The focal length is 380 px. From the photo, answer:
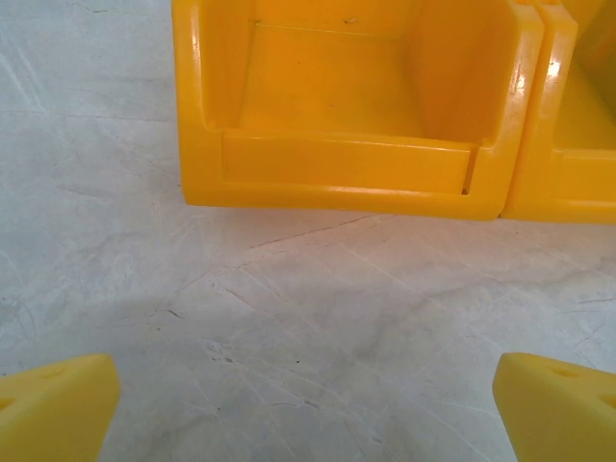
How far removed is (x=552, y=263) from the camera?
0.166 meters

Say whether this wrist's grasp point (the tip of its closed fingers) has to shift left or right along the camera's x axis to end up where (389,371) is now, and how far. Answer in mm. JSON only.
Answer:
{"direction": "right", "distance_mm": 30}

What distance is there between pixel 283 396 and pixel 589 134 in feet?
0.723

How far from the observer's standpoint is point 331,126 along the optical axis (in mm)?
200

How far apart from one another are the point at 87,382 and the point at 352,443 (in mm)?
83

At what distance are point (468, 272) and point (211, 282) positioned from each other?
107 millimetres

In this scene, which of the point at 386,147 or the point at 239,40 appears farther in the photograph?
the point at 239,40

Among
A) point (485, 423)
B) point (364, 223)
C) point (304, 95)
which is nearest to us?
point (485, 423)

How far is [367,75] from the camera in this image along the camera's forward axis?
22.8 centimetres

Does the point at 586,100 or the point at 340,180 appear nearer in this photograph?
the point at 340,180

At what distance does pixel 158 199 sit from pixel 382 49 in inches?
6.87

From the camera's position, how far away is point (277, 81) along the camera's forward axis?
0.217m

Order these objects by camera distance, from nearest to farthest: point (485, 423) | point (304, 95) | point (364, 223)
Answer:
point (485, 423)
point (364, 223)
point (304, 95)

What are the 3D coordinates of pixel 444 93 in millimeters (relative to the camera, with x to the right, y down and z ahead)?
(68, -66, 180)

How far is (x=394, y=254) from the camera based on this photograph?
16.3 centimetres

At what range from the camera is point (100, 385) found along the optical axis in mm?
86

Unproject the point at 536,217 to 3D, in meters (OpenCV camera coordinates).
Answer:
(0.091, -0.006, 0.145)

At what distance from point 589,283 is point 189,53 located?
18.5cm

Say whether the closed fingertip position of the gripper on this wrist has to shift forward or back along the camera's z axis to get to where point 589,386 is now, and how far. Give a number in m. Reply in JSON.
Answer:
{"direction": "back", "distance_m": 0.021}

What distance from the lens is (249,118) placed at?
0.648 feet

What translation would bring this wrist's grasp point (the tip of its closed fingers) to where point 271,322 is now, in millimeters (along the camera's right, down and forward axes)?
(-12, -1, 49)

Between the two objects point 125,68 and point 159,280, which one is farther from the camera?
point 125,68

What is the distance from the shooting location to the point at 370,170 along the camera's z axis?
136 millimetres

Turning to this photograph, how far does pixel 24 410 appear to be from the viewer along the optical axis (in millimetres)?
65

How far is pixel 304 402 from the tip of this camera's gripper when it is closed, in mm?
41

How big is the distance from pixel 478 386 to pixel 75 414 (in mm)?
125

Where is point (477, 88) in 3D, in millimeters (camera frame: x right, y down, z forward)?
(69, -56, 147)
